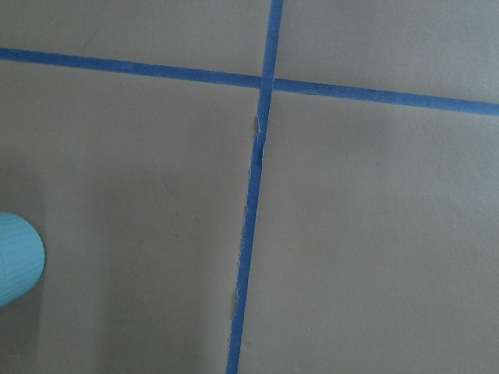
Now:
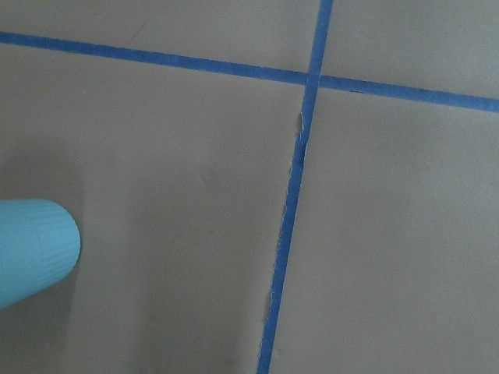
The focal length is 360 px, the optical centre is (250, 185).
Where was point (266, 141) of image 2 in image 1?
[224, 144]
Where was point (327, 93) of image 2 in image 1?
[280, 95]
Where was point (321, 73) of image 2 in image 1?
[274, 76]
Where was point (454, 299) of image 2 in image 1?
[406, 284]
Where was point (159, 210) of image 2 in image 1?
[123, 217]
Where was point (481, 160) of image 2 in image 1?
[425, 154]
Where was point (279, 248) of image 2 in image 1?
[242, 246]
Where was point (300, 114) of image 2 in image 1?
[256, 116]
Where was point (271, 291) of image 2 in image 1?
[237, 288]
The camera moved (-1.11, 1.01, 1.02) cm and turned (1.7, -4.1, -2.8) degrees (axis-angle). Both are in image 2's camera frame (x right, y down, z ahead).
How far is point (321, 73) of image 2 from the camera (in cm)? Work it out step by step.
Match in image 1: (274, 76)
Lens distortion: small
Without the rotation = (274, 76) rotated by (-1.7, 4.1, 2.8) degrees = (305, 89)
Disparity in x = 305 - 321 = -16 px
Pixels from centre = 305 - 250 = 55 px
Depth = (focal length * move right - pixels from centre * move ahead) / disparity = (360 * (-1.11) - 55 * 1.02) / (-16) = (-399.6 - 56.1) / (-16) = -455.7 / (-16) = 28.5 cm
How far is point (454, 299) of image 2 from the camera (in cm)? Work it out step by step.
Match in image 1: (406, 284)
Lens distortion: small
Without the rotation = (406, 284) rotated by (-1.7, 4.1, 2.8) degrees = (434, 308)
Disparity in x = 434 - 454 = -20 px
Pixels from centre = 434 - 250 = 184 px
Depth = (focal length * move right - pixels from centre * move ahead) / disparity = (360 * (-1.11) - 184 * 1.02) / (-20) = (-399.6 - 187.68) / (-20) = -587.28 / (-20) = 29.4 cm
